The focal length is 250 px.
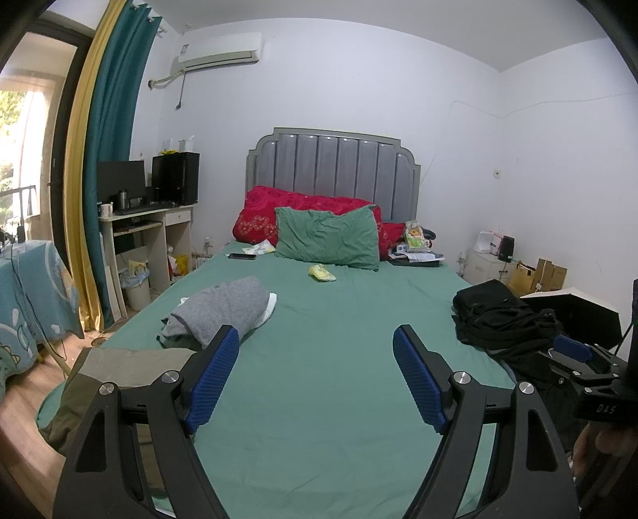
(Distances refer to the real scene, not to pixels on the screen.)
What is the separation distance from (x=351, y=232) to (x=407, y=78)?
1.679 meters

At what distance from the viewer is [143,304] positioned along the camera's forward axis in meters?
1.448

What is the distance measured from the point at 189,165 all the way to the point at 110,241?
2.899ft

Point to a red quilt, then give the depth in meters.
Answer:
(259, 220), 1.611 meters

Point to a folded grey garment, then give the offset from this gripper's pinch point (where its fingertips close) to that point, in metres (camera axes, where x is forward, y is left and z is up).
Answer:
[223, 308], offset (0.496, 0.249, -0.090)

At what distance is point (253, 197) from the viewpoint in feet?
5.574

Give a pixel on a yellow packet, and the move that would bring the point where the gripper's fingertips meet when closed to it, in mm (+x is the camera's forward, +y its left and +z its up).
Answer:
(321, 274), offset (1041, -27, -24)

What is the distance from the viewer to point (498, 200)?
2.028m

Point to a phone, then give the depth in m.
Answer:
(242, 256), 1.404 m

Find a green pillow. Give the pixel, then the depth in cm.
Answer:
(327, 240), 140.3 cm

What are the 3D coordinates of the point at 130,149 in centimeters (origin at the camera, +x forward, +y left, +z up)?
(140.3, 148.9, 90.0)

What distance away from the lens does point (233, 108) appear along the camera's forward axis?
1.781 metres

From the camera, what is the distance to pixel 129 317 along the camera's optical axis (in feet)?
4.393

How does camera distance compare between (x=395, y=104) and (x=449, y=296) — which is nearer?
(x=449, y=296)

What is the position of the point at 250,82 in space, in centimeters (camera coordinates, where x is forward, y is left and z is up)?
(171.4, 58.6, 159.3)

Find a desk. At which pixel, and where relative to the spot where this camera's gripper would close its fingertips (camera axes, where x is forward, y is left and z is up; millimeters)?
(148, 236), offset (1522, 1359, 242)

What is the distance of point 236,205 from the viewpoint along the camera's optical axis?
80.21 inches

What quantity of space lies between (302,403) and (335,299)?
55.3 centimetres

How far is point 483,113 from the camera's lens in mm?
1762

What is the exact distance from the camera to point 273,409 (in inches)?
17.36

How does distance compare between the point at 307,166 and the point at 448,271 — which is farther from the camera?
the point at 307,166

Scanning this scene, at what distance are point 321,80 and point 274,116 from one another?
54.1cm

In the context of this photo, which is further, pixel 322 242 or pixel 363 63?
pixel 363 63
